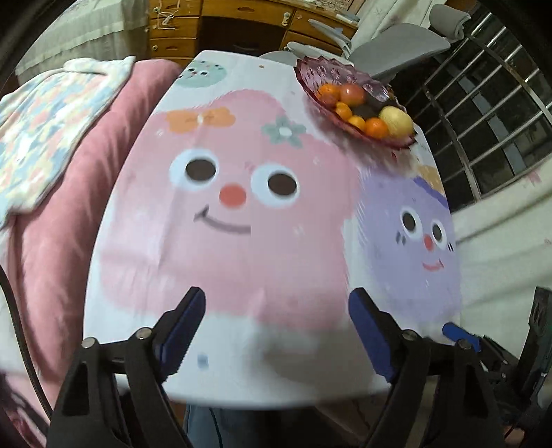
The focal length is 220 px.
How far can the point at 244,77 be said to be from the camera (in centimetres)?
35.5

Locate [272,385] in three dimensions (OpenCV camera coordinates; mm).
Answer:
(-4, 182, 194)

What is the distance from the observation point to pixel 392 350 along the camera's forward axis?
0.206 ft

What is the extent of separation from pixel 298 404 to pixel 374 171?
1.252ft

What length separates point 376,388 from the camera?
21.8 cm

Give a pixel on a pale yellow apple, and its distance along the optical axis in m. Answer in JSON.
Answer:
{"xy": [397, 120], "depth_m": 0.296}

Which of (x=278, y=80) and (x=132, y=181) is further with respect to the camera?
(x=278, y=80)

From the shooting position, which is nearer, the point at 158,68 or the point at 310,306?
the point at 310,306

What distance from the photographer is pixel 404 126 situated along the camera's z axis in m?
0.296

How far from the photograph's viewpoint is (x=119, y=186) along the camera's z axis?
0.223 m

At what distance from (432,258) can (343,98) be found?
0.349 m

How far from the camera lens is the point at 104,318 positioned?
0.168 m

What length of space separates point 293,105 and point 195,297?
371 mm

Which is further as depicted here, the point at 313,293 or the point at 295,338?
the point at 313,293

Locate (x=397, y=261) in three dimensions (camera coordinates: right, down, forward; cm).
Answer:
(19.2, 5.7, 29.7)

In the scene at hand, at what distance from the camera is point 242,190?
267 mm

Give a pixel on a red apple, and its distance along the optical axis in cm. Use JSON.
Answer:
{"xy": [352, 94], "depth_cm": 34.1}

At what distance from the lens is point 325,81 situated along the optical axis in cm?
38.0

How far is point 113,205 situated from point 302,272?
25.3 cm
